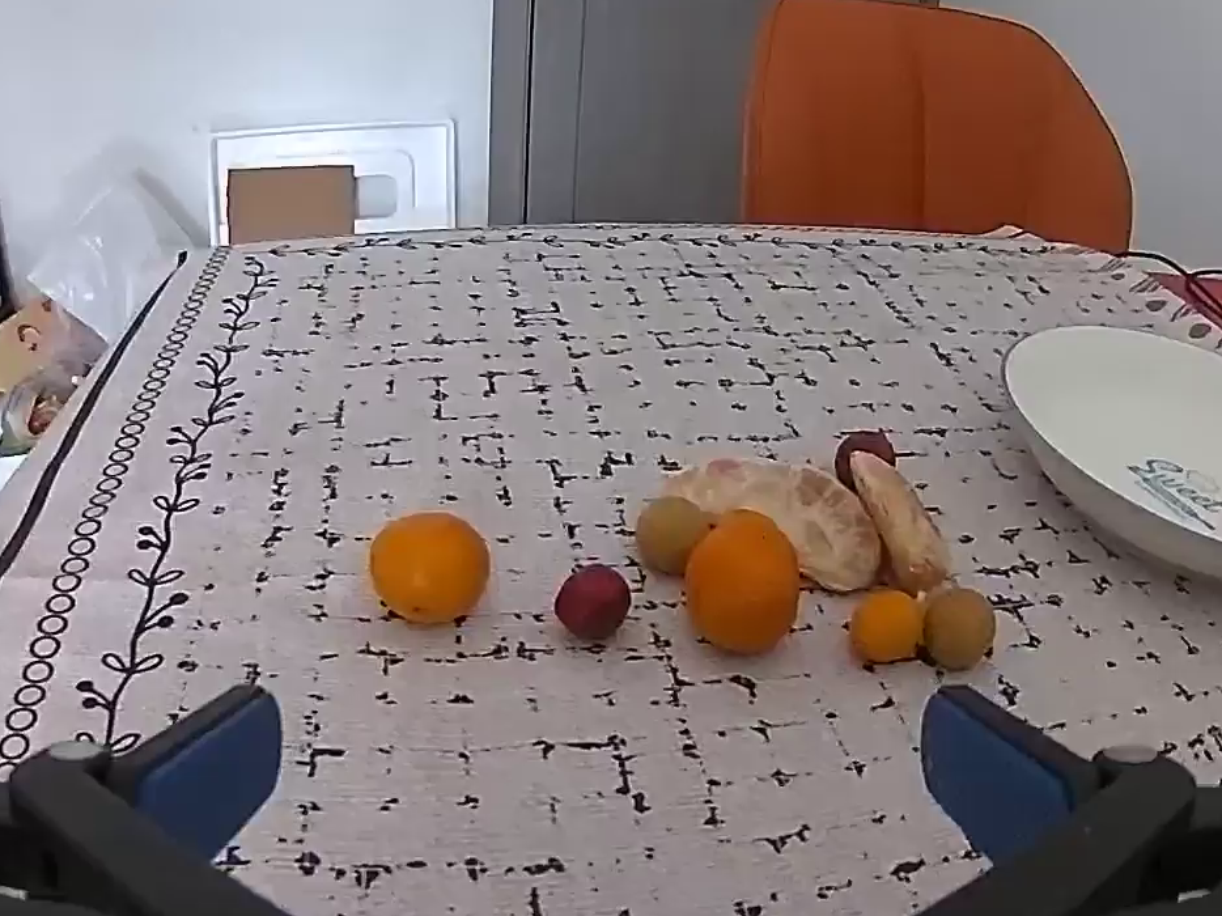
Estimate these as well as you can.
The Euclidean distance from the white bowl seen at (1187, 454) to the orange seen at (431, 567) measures 369 mm.
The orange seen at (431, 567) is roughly 38 mm across.
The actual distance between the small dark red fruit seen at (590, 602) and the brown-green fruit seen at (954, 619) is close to 118 mm.
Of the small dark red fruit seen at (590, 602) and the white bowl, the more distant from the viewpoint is the white bowl.
